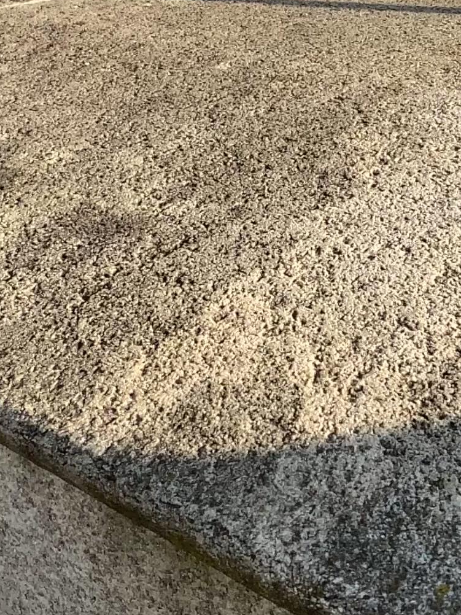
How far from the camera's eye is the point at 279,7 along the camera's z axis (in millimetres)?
1608

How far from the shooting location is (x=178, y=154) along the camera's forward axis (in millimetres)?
1029

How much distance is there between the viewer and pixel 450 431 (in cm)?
62

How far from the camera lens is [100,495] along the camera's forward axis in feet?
2.07

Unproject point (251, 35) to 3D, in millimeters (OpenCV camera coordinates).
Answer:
(31, -406, 1436)

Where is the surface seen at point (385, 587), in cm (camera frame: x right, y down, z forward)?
(8, 14, 52)

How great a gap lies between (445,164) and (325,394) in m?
0.40

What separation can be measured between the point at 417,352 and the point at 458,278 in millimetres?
111

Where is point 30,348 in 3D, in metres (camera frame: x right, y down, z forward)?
(-0.15, 0.03, 0.73)

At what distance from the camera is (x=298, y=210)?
899 mm

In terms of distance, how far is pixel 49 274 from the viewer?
820mm

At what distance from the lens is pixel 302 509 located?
0.57 metres

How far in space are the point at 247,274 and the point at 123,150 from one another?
1.03ft

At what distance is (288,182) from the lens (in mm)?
954

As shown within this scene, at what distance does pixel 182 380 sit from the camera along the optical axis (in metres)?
0.68
